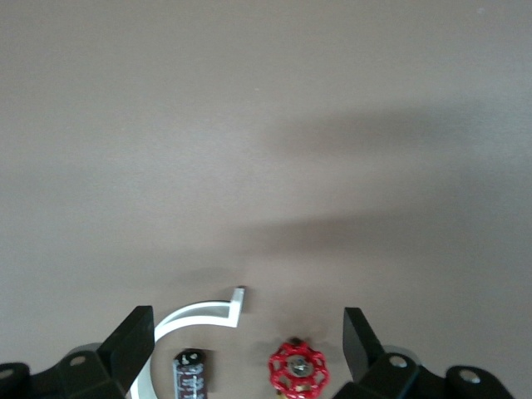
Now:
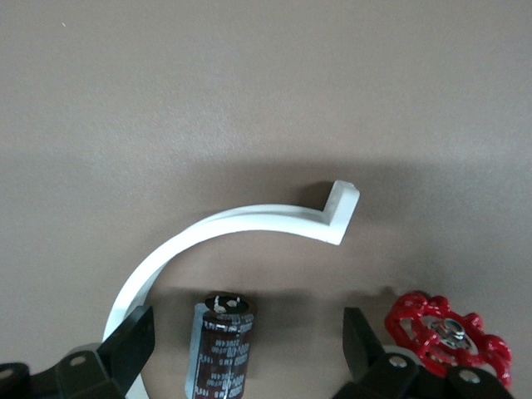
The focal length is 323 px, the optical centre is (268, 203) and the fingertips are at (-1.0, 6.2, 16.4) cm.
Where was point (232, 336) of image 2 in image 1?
[191, 376]
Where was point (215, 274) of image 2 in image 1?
[185, 340]
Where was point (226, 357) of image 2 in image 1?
[190, 386]
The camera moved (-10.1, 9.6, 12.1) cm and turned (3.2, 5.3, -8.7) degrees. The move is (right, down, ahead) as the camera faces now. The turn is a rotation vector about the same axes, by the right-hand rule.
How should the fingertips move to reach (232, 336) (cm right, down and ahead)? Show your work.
In image 1: (191, 376)
Lens distortion: small
With the camera's turn undone = (191, 376) rotated by (-3.2, -5.3, 8.7) degrees = (127, 389)
Disparity in x = 127 - 232 = -105 px
Pixels from centre = 127 - 268 = -141 px
Depth = (focal length · move right - pixels from centre · move ahead) / disparity = (323 · (-10.1) - (-141) · 12.1) / (-105) = (-3262.3 - (-1706.1)) / (-105) = -1556.2 / (-105) = 14.8 cm
Right of the camera = (x - centre x) · depth / focal length = (232 - 268) · 14.8 / 323 = -1.6 cm
Down from the camera = (y - centre y) · depth / focal length = (336 - 203) · 14.8 / 323 = 6.1 cm
From the fingertips = (right, down, depth) - fingertips = (-1.6, 6.1, 14.8) - (-1.0, 6.2, 16.4) = (-0.6, -0.1, -1.6) cm
Between the fingers? yes
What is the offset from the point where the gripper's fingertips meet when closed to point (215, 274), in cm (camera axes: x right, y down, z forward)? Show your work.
In image 1: (185, 340)
Lens distortion: small
With the camera's turn undone = (185, 340) rotated by (-3.2, -5.3, 8.7) degrees = (127, 349)
Disparity in x = 127 - 215 = -88 px
Pixels from centre = 127 - 268 = -141 px
Depth = (focal length · move right - pixels from centre · move ahead) / disparity = (323 · (-10.1) - (-141) · 12.1) / (-88) = (-3262.3 - (-1706.1)) / (-88) = -1556.2 / (-88) = 17.7 cm
Right of the camera = (x - centre x) · depth / focal length = (215 - 268) · 17.7 / 323 = -2.9 cm
Down from the camera = (y - centre y) · depth / focal length = (274 - 203) · 17.7 / 323 = 3.9 cm
From the fingertips = (right, down, depth) - fingertips = (-2.9, 3.9, 17.7) - (-1.0, 6.2, 16.4) = (-1.9, -2.3, 1.3) cm
Between the fingers? no
